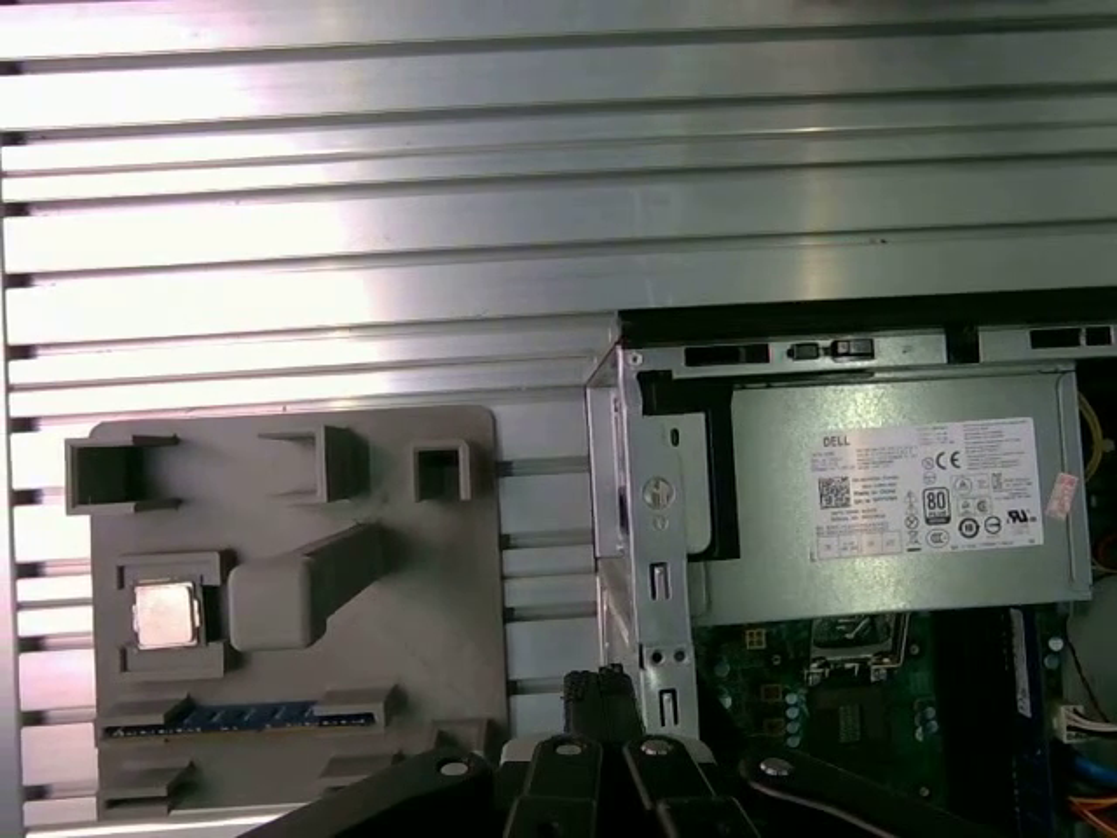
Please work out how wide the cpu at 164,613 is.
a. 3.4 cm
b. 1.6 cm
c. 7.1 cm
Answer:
a. 3.4 cm
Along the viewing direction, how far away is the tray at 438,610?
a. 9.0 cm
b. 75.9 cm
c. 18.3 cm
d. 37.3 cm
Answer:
d. 37.3 cm
